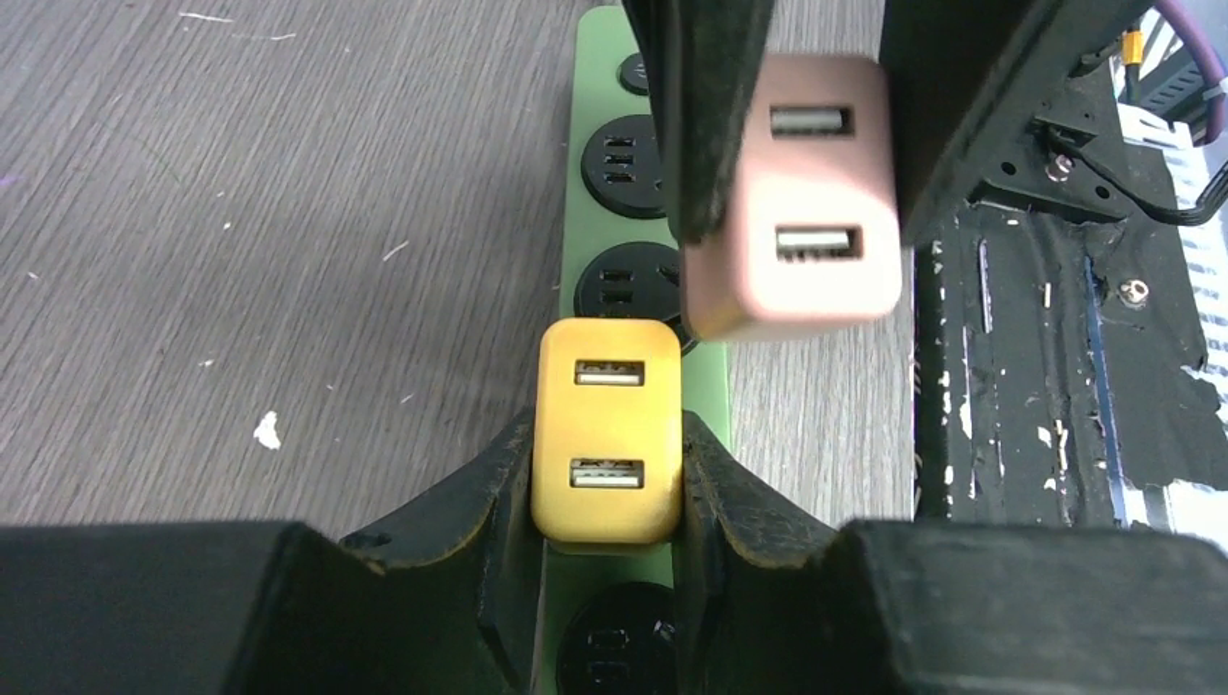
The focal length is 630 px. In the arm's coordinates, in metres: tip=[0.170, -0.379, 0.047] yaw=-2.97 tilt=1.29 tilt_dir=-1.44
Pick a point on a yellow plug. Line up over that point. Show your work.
Yellow plug: pixel (607, 433)
Where the gripper would land: (603, 426)
Error right in the picture ≈ -0.003 m
Error up in the picture ≈ -0.014 m
Picture right, in the arm's axes = (cos(yaw), sin(yaw)) = (cos(-2.97), sin(-2.97)) = (-0.985, -0.171)
Picture up, in the arm's axes = (-sin(yaw), cos(yaw)) = (0.171, -0.985)
Move = error right * picture right + error up * picture up = -0.003 * (-0.985, -0.171) + (-0.014) * (0.171, -0.985) = (0.001, 0.014) m
Goal = tip + move = (0.170, -0.379) + (0.001, 0.014) = (0.171, -0.365) m
Distance to move = sqrt(0.001^2 + 0.014^2) = 0.014 m
Lined up already (within 0.02 m)? 0.014 < 0.02, so yes
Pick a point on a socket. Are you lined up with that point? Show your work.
Socket: pixel (620, 159)
Where the gripper would land: (603, 426)
Error right in the picture ≈ 0.005 m
Error up in the picture ≈ 0.080 m
Picture right, in the arm's axes = (cos(yaw), sin(yaw)) = (cos(-2.97), sin(-2.97)) = (-0.985, -0.171)
Picture up, in the arm's axes = (-sin(yaw), cos(yaw)) = (0.171, -0.985)
Move = error right * picture right + error up * picture up = 0.005 * (-0.985, -0.171) + 0.080 * (0.171, -0.985) = (0.009, -0.080) m
Goal = tip + move = (0.170, -0.379) + (0.009, -0.080) = (0.179, -0.459) m
Distance to move = sqrt(0.009^2 + (-0.080)^2) = 0.081 m
Lined up (within 0.02 m)? 0.081 >= 0.02, so no
